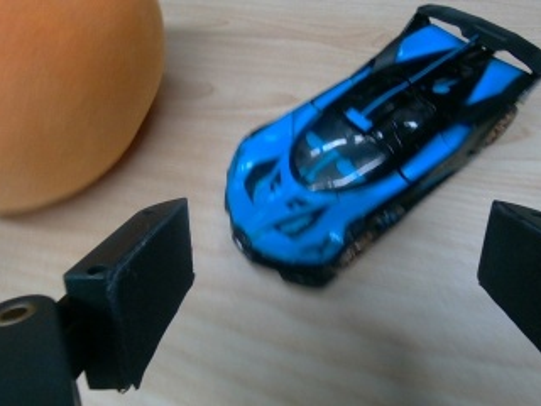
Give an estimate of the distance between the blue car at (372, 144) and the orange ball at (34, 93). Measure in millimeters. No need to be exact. About 120mm.
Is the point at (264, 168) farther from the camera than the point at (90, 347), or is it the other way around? the point at (264, 168)
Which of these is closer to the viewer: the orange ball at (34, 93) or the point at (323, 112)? The orange ball at (34, 93) sits closer.
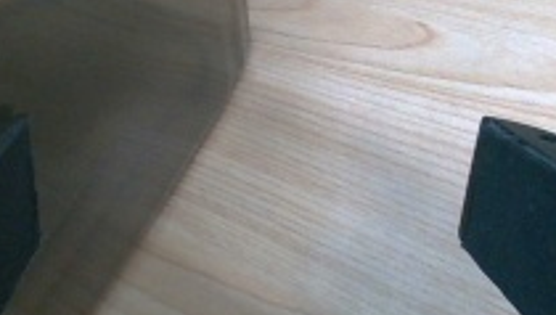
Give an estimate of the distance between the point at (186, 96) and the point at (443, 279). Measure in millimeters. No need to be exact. About 90mm.
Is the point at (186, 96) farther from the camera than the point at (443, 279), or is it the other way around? the point at (186, 96)
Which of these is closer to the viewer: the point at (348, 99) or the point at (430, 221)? The point at (430, 221) sits closer.
